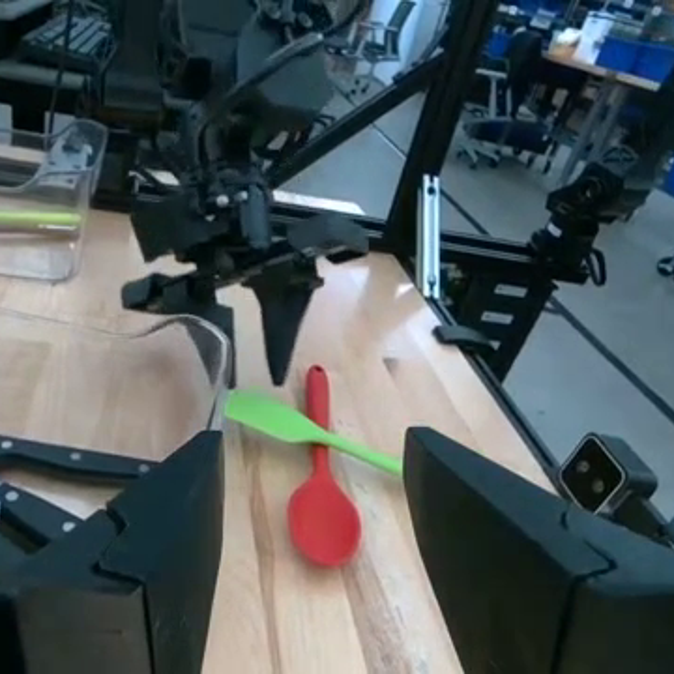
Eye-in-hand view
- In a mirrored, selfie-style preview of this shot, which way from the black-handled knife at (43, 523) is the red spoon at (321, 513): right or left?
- left
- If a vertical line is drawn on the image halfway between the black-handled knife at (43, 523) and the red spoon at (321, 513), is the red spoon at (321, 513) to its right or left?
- right
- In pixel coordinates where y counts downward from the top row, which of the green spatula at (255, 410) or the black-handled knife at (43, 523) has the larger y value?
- the black-handled knife
